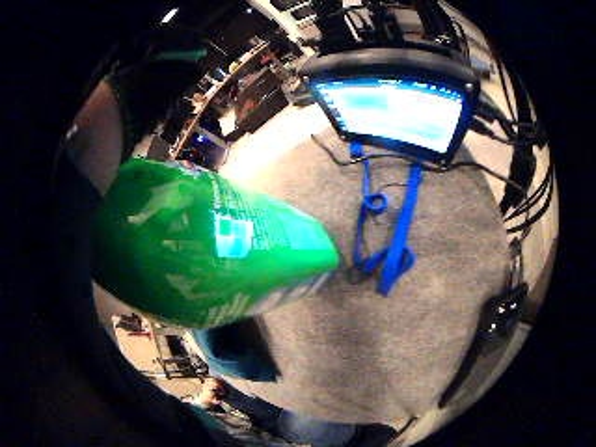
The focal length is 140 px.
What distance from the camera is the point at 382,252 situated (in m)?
0.107

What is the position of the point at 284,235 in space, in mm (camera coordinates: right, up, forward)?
(-10, -11, 72)

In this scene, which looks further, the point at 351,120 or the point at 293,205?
the point at 293,205

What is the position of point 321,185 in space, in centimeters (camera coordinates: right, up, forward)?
(2.3, 3.7, 17.0)

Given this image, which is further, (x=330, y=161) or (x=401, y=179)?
(x=330, y=161)

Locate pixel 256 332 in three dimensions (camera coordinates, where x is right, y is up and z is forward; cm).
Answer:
(-6.6, -16.8, 15.7)

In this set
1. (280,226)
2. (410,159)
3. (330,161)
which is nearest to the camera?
(280,226)

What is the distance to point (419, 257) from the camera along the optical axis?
0.096 metres

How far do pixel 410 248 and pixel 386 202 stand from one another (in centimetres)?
4.8

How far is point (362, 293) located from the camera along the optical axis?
0.115 m

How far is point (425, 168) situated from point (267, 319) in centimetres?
25.6

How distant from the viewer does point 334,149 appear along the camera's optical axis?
0.562ft

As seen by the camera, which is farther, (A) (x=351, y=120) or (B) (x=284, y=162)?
(B) (x=284, y=162)

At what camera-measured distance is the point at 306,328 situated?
5.16 inches

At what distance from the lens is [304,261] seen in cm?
7.7

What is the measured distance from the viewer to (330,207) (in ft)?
0.512

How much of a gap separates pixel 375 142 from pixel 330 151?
56 millimetres

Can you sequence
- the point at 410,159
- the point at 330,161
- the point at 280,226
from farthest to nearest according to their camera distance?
the point at 330,161
the point at 410,159
the point at 280,226

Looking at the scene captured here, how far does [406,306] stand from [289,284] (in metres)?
0.110

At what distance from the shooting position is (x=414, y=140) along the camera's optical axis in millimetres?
94

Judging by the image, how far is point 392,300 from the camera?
0.323 ft

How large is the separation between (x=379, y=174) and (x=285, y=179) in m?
0.128

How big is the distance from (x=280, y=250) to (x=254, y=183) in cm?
21.3
